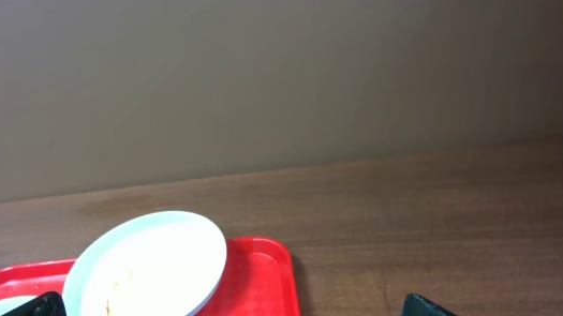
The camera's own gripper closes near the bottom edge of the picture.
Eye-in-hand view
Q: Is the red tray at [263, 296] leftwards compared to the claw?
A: Nope
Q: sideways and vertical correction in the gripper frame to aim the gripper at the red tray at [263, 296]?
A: 0.029 metres to the right; 0.179 metres down
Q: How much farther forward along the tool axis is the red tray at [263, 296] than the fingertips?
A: Approx. 0.199 metres
